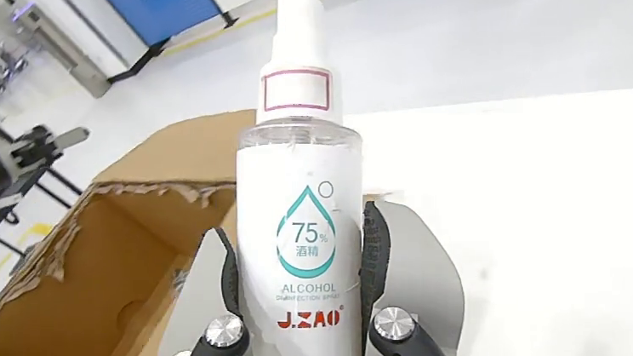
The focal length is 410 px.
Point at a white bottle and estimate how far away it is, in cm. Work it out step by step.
Location: (300, 165)
Edges: (237, 221), (361, 221)
Size in pixels = 361 − 237 = 124 px
Real size ≈ 3.4 cm
Depth = focal length × real size / size in pixels = 410 × 3.4 / 124 = 11.2 cm
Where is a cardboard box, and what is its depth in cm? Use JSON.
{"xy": [62, 353], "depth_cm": 48.7}
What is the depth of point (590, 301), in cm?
30.3
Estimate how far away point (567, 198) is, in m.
0.36
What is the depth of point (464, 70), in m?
1.70
